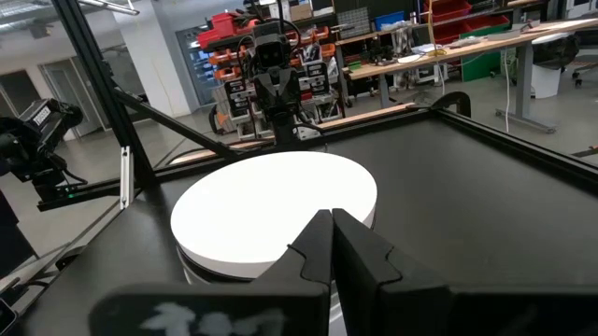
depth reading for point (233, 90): 2.35 m
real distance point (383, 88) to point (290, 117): 2.03 m
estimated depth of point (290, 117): 0.72 m
